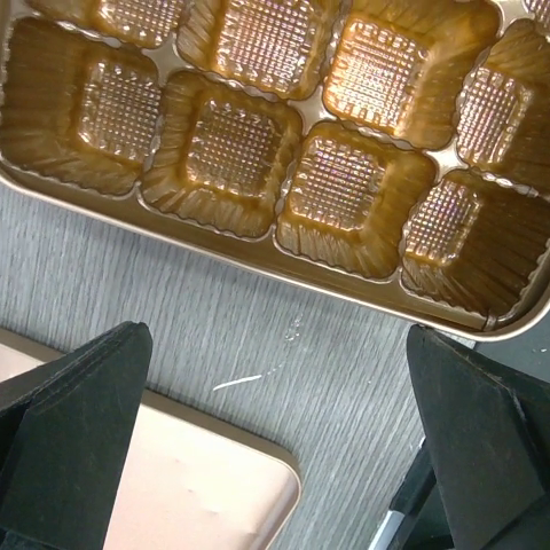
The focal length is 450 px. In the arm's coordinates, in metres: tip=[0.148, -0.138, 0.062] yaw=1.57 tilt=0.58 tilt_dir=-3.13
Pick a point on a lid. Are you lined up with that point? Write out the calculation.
Lid: at (206, 484)
Where the gripper would land: (279, 284)
Offset right in the picture ≈ -0.037 m
Offset up in the picture ≈ -0.109 m
Picture right, in the arm's axes = (cos(yaw), sin(yaw)) = (cos(1.57), sin(1.57)) = (0.001, 1.000)
Picture up, in the arm's axes = (-sin(yaw), cos(yaw)) = (-1.000, 0.001)
Move = offset right · picture right + offset up · picture up = -0.037 · (0.001, 1.000) + (-0.109) · (-1.000, 0.001) = (0.109, -0.037) m
Goal = tip + move = (0.148, -0.138) + (0.109, -0.037) = (0.257, -0.175) m
Distance to move = √(0.109² + (-0.037)²) = 0.115 m
Lined up (within 0.02 m)? 0.115 ≥ 0.02, so no
